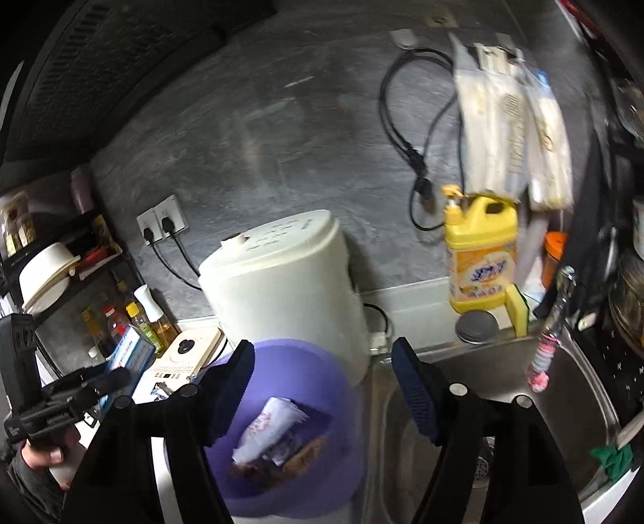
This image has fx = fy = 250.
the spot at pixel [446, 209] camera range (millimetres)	368
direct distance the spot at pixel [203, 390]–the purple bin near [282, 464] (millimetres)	241
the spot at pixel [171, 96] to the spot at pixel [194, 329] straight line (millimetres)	630
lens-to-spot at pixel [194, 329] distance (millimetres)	653
